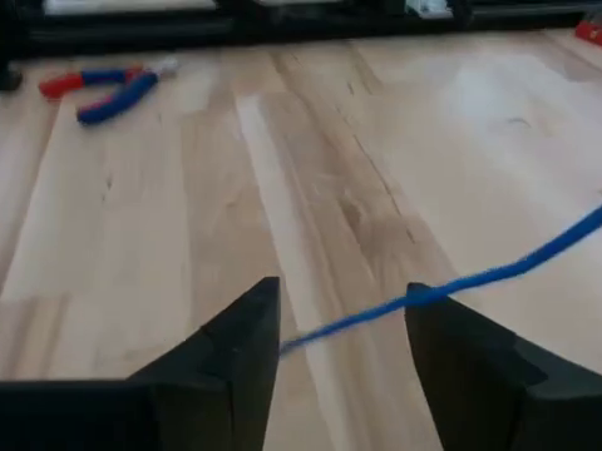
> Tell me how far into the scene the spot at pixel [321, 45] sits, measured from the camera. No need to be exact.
In this image, the depth of the spot at pixel [321, 45] is roughly 402 mm.
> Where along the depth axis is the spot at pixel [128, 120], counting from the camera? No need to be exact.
The camera is separated from the spot at pixel [128, 120] by 298 mm.
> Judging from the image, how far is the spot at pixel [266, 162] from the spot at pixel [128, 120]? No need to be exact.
A string stretched from the spot at pixel [266, 162] to the spot at pixel [128, 120] would measure 113 mm.
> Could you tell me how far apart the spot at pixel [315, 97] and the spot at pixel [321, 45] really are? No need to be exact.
The segment joining the spot at pixel [315, 97] and the spot at pixel [321, 45] has a length of 103 mm.
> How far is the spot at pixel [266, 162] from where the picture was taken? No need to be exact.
The range from the camera to the spot at pixel [266, 162] is 268 mm.
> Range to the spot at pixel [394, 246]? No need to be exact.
The distance between the lens and the spot at pixel [394, 246] is 219 mm.
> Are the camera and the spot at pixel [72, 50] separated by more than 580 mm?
nope
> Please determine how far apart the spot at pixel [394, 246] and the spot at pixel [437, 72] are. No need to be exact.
The segment joining the spot at pixel [394, 246] and the spot at pixel [437, 72] has a length of 228 mm.
